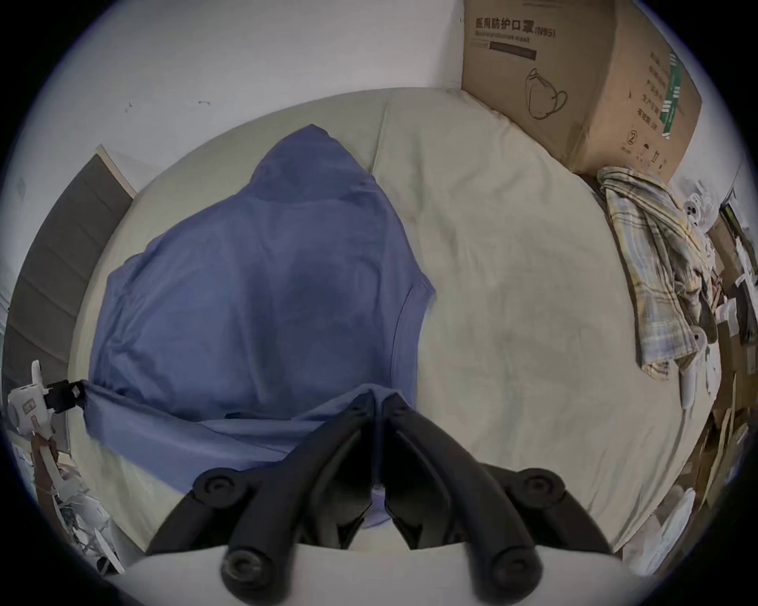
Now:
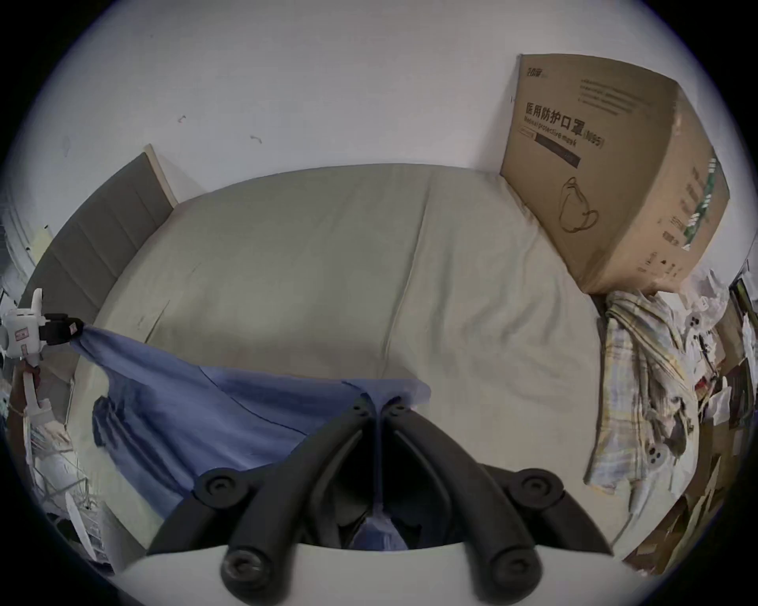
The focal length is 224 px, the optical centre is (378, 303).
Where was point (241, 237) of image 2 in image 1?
[197, 183]
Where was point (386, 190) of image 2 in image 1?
[342, 108]
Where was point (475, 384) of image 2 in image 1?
[479, 237]
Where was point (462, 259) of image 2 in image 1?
[433, 139]
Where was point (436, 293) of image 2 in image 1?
[409, 164]
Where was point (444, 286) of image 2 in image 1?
[417, 159]
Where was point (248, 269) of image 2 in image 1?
[205, 201]
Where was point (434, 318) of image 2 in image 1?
[412, 183]
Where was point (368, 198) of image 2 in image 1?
[324, 117]
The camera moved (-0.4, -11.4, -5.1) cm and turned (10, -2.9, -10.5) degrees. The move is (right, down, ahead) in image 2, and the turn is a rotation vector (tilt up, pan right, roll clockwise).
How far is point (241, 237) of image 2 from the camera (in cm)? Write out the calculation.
In image 1: (197, 183)
Lens distortion: too large to triangulate
Estimated depth ≈ 47.2 cm
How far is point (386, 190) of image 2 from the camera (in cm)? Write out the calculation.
In image 1: (342, 108)
Lens distortion: too large to triangulate
Estimated depth ≈ 56.0 cm
